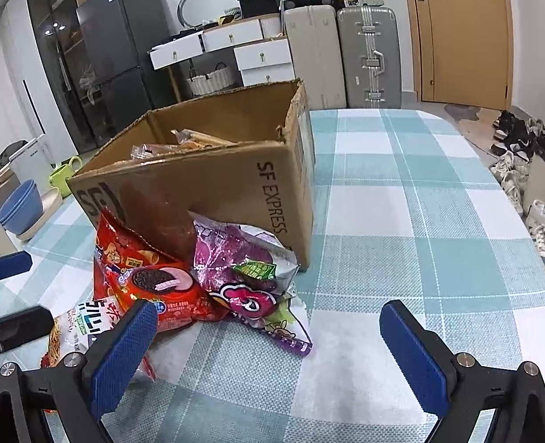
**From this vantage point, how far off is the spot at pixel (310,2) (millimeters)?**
1447 millimeters.

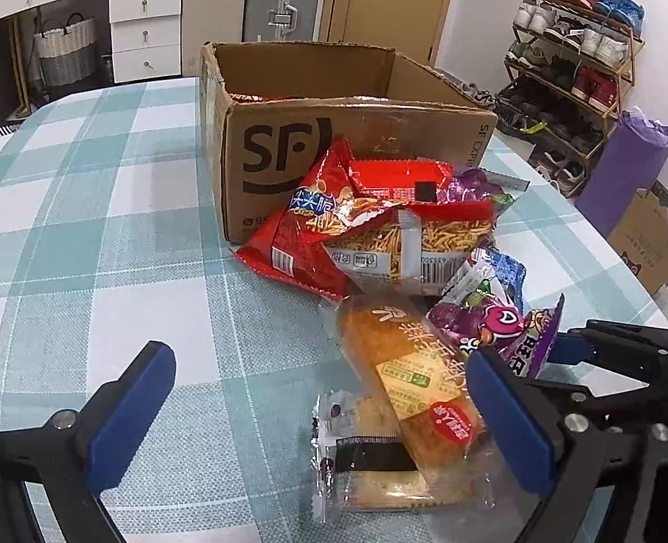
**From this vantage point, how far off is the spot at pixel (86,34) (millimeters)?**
1318 millimeters.

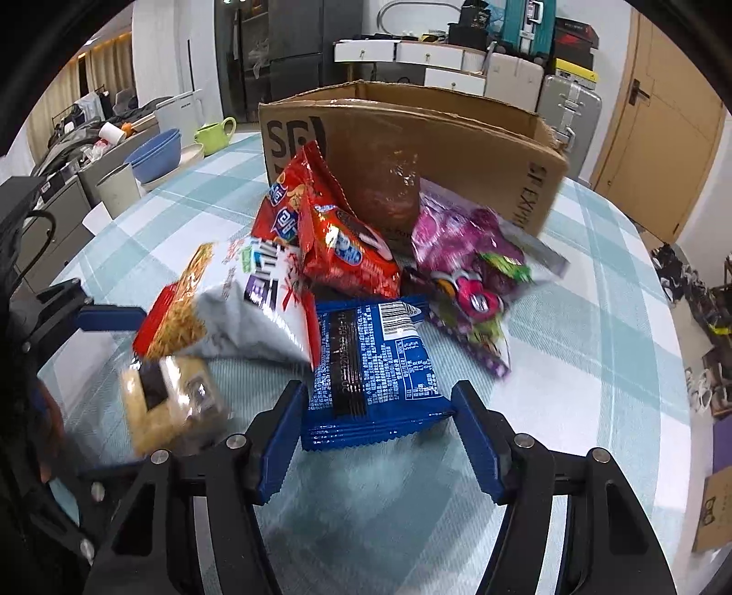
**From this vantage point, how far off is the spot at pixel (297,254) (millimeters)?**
164 millimeters.

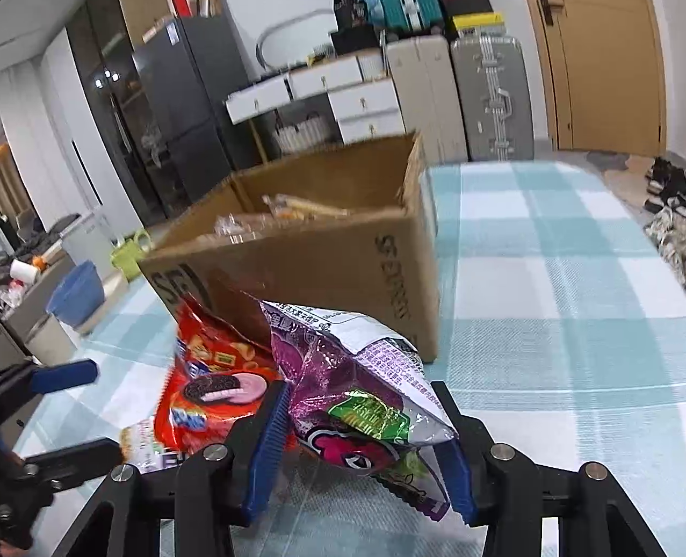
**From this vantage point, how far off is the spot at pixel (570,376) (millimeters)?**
179 millimeters.

